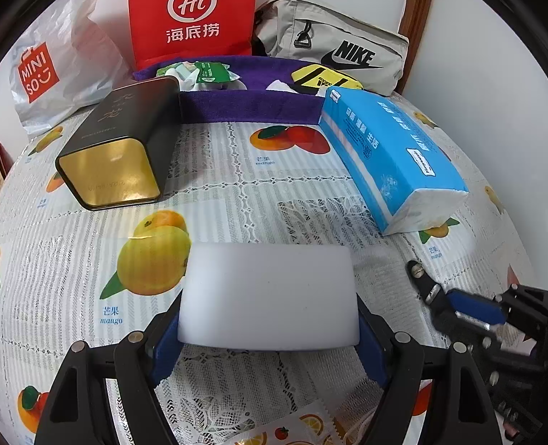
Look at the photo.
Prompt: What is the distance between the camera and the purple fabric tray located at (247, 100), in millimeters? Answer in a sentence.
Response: Along the camera's viewing axis, the purple fabric tray located at (247, 100) is 210 millimeters out.

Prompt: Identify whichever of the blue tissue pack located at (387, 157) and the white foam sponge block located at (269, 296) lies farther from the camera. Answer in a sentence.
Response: Looking at the blue tissue pack located at (387, 157) and the white foam sponge block located at (269, 296), the one further back is the blue tissue pack.

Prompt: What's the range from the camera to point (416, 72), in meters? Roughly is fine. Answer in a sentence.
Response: The range from the camera to point (416, 72) is 0.48 meters.

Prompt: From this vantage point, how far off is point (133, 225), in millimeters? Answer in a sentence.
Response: The depth of point (133, 225) is 139 millimeters.

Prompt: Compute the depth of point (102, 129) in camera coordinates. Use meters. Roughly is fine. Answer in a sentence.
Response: The distance between the lens and point (102, 129) is 0.11 meters.

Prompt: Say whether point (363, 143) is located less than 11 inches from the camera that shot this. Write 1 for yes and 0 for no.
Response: 1

